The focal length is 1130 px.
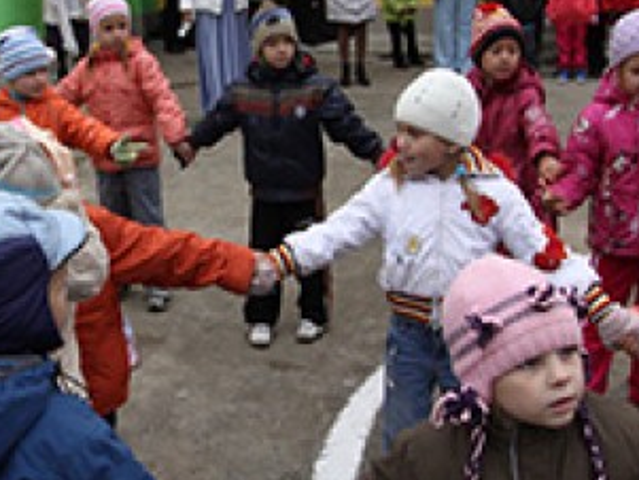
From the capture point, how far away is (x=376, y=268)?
7535 mm

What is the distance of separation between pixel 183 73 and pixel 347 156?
5.37 meters

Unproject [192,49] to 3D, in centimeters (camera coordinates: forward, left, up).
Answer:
(1702, 192, 284)

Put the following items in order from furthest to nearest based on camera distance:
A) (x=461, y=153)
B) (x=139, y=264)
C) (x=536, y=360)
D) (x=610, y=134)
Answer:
(x=610, y=134) > (x=461, y=153) > (x=139, y=264) > (x=536, y=360)

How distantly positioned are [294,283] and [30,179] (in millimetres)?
4202

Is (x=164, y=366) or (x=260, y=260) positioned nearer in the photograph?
(x=260, y=260)

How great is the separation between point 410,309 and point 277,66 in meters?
2.35

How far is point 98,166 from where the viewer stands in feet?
21.9

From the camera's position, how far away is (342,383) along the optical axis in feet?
19.2

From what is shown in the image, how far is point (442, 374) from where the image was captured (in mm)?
4392

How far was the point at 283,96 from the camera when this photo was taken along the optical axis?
6.28m

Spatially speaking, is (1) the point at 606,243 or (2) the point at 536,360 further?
(1) the point at 606,243

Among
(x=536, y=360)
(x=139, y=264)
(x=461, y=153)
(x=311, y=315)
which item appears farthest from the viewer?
(x=311, y=315)

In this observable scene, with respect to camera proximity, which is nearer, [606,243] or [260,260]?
[260,260]

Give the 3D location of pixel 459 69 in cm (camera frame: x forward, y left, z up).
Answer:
(1387, -163, 201)

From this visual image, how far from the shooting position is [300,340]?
21.2 feet

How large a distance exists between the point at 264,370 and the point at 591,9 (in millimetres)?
9021

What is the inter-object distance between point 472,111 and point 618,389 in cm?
210

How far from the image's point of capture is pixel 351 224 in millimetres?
4289

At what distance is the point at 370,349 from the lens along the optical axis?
632 cm

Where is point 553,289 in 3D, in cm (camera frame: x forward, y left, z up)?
(247, -49, -11)

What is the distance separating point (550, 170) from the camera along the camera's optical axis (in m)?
5.47

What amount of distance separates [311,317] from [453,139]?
2.51m
